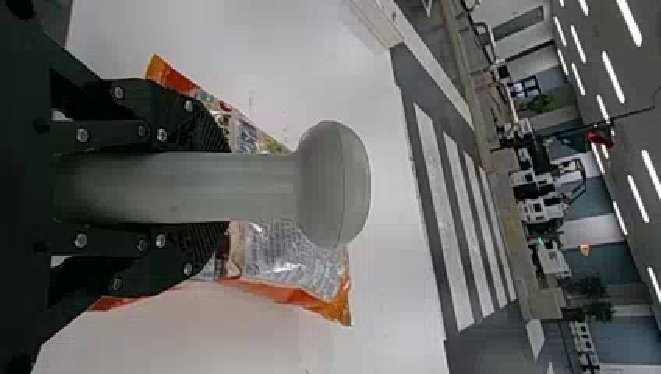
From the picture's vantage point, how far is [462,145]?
510.9 cm

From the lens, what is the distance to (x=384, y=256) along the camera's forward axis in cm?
51.3

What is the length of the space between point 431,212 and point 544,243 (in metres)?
6.573

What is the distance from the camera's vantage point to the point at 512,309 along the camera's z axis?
500.6 cm

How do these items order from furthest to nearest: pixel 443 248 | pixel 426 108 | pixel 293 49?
1. pixel 426 108
2. pixel 443 248
3. pixel 293 49

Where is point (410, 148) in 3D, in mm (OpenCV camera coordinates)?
(684, -336, 3095)

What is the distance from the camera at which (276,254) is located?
0.823ft

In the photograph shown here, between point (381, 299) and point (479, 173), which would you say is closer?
point (381, 299)

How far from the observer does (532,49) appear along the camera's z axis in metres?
13.593

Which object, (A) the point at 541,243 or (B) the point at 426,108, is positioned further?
(A) the point at 541,243

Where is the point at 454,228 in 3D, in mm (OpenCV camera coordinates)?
(1262, 456, 3600)

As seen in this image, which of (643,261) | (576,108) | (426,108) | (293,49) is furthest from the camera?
(576,108)

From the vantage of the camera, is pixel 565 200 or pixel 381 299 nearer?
pixel 381 299

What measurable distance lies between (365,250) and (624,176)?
11.658 m

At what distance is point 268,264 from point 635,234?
1341.8 centimetres

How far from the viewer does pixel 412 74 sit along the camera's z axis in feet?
12.487

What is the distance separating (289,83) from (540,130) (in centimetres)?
1541.8

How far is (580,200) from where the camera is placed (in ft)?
42.294

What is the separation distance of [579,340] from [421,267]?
14.914 m

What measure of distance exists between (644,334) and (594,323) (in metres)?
1.246

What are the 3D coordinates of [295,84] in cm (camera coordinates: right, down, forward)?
(-5.3, -13.2, 44.5)

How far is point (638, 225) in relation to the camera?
928.1 cm

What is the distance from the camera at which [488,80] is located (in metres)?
6.894
